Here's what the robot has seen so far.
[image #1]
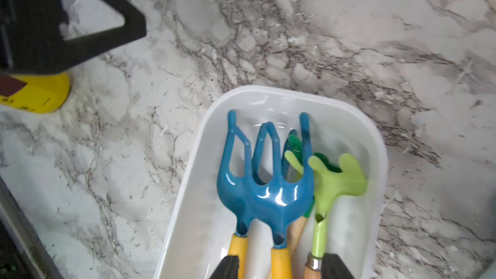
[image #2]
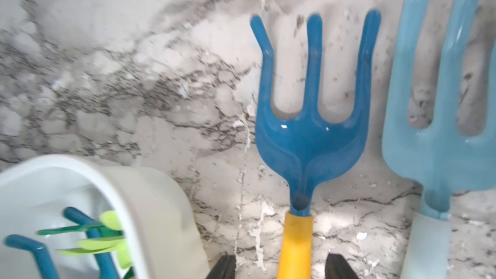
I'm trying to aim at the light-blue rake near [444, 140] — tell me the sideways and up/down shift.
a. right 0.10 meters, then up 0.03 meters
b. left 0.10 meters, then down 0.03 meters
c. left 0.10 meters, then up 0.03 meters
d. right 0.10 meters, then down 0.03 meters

a. right 0.10 meters, then up 0.03 meters

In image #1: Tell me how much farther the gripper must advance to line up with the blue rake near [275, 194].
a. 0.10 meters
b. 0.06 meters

a. 0.10 meters

